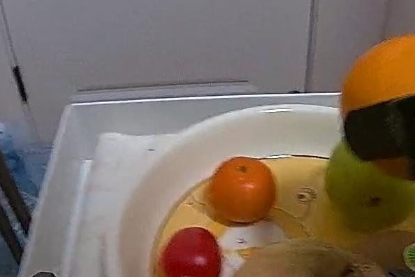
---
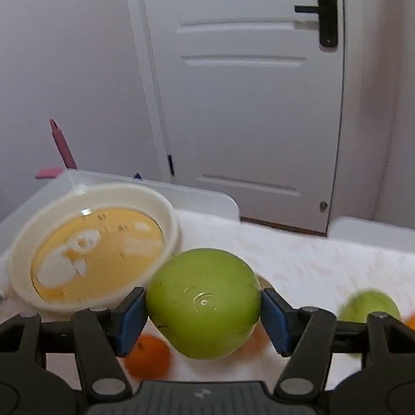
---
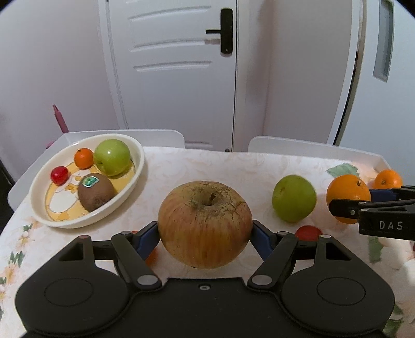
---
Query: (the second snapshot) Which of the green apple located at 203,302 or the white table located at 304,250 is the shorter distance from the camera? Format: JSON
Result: {"answer": "green apple"}
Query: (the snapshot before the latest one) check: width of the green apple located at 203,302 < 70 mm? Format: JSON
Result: {"answer": true}
